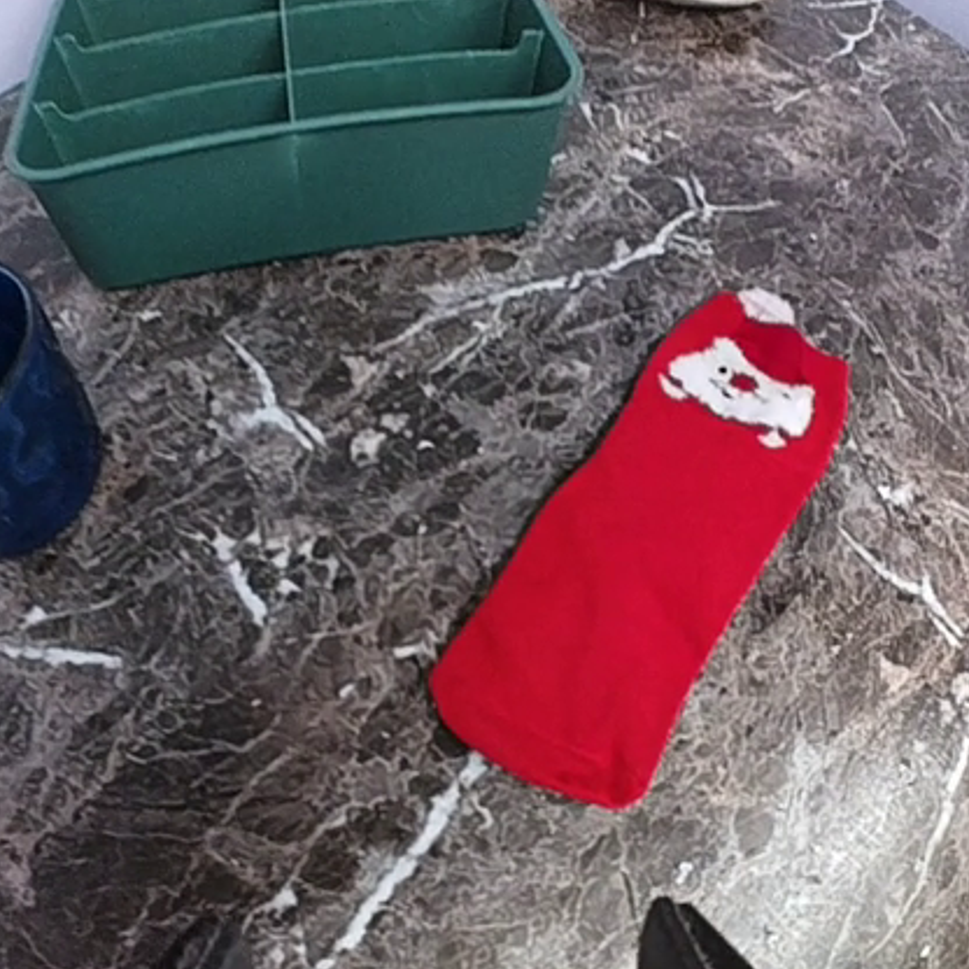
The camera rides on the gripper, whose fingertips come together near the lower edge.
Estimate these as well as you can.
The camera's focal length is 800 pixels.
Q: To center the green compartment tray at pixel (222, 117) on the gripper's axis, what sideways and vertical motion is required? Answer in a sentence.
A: Move the gripper 93 mm to the left and 122 mm up.
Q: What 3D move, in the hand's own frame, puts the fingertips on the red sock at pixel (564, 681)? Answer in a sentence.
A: Using the gripper's own axes, the move from the fingertips to the red sock at pixel (564, 681) is 43 mm to the right, 69 mm down and 157 mm forward.
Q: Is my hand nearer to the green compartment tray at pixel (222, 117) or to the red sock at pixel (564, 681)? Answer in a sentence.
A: That's the red sock.
